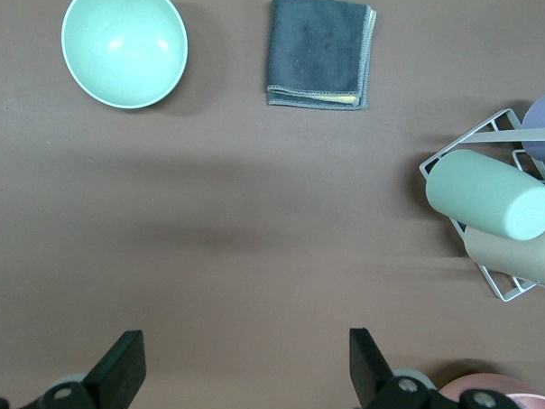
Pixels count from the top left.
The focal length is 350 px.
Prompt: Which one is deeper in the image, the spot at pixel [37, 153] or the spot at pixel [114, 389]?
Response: the spot at pixel [37, 153]

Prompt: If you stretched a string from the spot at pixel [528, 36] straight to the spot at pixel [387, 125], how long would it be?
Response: 19.9 centimeters

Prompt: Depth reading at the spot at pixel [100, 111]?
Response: 44.1 centimeters

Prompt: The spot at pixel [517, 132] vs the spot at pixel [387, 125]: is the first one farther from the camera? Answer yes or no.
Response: no

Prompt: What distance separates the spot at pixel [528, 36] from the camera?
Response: 43.0 centimeters

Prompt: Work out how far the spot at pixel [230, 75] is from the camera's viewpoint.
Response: 43.5 centimeters

